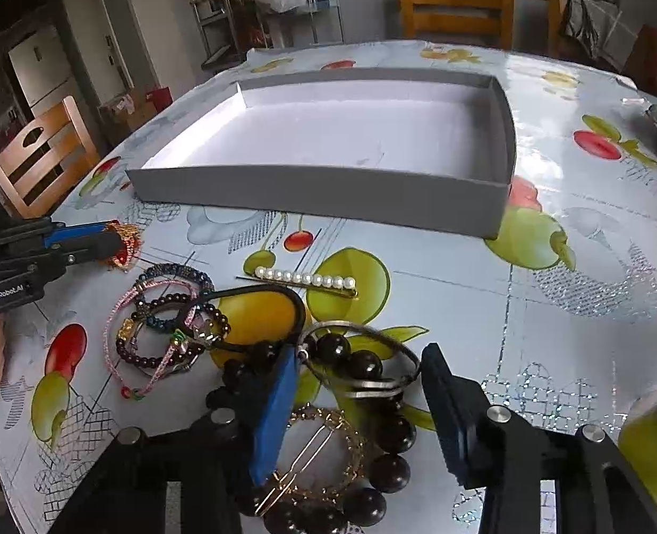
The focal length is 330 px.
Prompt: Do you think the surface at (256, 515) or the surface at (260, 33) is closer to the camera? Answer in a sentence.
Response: Between the surface at (256, 515) and the surface at (260, 33), the one closer to the camera is the surface at (256, 515).

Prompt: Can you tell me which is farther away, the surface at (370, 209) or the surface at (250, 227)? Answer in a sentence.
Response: Between the surface at (250, 227) and the surface at (370, 209), the one that lies farther from the camera is the surface at (250, 227).

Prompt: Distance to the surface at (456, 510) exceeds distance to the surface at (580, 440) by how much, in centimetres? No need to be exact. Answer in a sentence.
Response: The range offset of the surface at (456, 510) beyond the surface at (580, 440) is 3 centimeters.

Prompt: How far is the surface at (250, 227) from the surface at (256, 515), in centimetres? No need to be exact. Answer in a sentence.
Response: Measured point to point, the surface at (250, 227) and the surface at (256, 515) are 17 centimeters apart.

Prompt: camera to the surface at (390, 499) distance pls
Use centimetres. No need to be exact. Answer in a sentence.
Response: Seen from the camera, the surface at (390, 499) lies at a depth of 10 centimeters.

